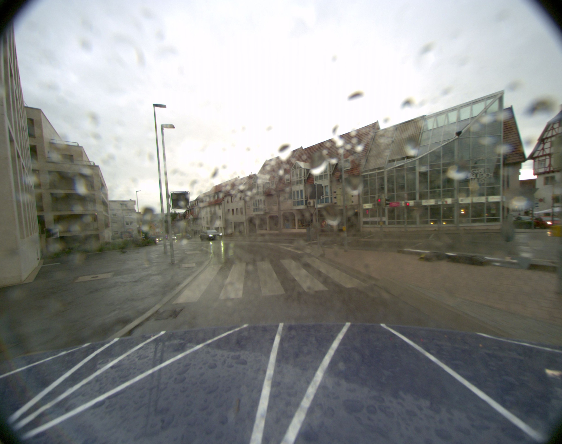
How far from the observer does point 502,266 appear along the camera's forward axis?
535cm

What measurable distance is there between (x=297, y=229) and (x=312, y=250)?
19.1 metres

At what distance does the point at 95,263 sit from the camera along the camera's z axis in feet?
39.9

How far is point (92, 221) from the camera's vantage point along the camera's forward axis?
3180cm

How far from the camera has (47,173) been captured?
83.7 feet

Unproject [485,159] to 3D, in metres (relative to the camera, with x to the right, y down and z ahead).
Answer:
(17.16, -5.46, 16.64)

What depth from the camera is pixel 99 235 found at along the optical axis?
101ft

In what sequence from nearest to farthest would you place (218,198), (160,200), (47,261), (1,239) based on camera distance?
(1,239)
(160,200)
(47,261)
(218,198)

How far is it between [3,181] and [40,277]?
4372mm

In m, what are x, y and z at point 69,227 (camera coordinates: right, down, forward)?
(-30.99, 0.47, 28.80)

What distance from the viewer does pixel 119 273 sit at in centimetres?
769

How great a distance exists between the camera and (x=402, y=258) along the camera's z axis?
7.84 m

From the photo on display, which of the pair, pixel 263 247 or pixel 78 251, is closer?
pixel 263 247

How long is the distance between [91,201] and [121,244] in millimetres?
18118

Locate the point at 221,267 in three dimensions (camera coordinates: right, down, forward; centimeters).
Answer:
(-250, 181, 819)

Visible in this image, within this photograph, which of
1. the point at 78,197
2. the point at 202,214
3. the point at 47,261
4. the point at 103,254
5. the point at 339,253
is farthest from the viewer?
the point at 202,214

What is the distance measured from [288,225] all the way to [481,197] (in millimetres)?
23134

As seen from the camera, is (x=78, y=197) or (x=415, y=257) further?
(x=78, y=197)

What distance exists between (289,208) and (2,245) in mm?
25985

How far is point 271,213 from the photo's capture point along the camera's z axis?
33.2 meters

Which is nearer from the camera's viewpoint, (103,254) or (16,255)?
(16,255)

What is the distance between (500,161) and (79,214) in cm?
5040

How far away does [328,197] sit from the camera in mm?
23891
